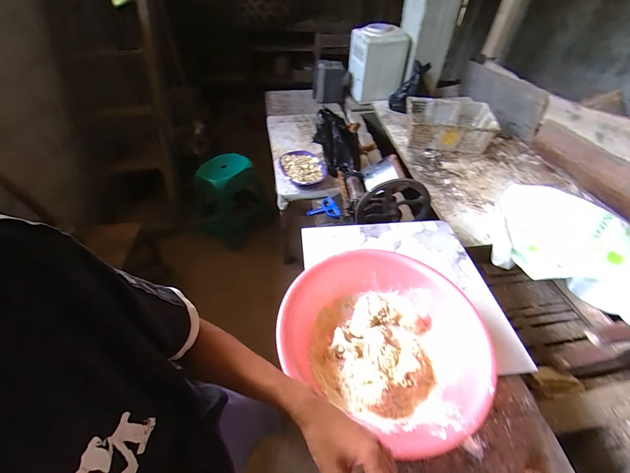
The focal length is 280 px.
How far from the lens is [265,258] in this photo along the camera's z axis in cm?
206.5

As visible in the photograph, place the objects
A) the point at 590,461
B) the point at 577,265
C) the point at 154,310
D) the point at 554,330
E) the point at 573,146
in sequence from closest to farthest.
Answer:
the point at 154,310
the point at 590,461
the point at 577,265
the point at 554,330
the point at 573,146

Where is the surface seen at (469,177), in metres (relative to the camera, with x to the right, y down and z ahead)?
(0.828, -0.319, 1.525)

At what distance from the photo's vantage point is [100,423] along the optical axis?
23.7 cm

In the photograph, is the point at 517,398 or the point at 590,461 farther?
the point at 590,461

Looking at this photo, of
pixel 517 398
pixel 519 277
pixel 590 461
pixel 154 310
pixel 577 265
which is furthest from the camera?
pixel 519 277

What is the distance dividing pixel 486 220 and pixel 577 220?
0.318m

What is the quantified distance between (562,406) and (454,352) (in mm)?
504

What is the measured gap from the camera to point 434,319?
0.673 metres

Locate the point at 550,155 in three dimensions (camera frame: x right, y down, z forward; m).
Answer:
(1.382, -0.474, 1.665)

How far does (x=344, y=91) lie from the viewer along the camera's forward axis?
2344mm

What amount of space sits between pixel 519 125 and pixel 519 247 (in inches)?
42.51

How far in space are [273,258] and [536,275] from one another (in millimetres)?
1481

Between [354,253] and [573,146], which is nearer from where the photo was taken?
[354,253]

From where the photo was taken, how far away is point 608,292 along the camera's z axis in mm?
922

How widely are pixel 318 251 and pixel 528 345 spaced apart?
87.6 cm

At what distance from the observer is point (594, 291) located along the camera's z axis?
95.2cm

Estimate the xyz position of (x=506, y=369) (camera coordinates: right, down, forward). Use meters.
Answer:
(0.428, 0.298, 0.635)

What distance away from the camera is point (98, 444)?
230 mm

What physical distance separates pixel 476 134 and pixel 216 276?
1.917 m

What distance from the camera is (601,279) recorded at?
36.58 inches

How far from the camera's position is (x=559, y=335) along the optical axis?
110.4 cm

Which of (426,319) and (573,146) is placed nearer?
(426,319)
